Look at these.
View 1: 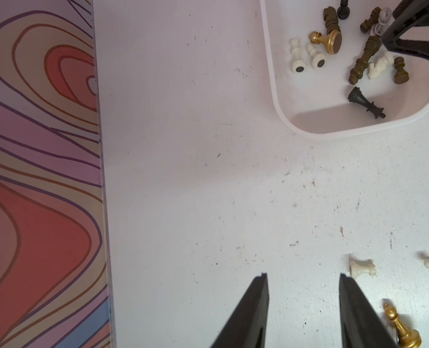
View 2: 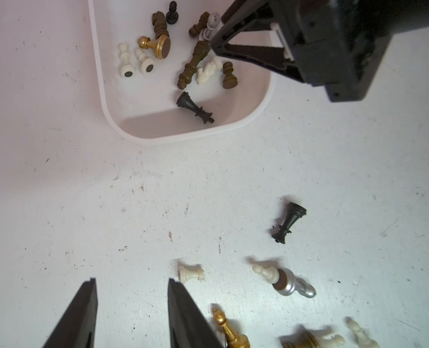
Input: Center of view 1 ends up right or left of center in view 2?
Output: left
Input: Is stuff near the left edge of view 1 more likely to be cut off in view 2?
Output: yes
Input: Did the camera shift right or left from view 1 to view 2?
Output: right
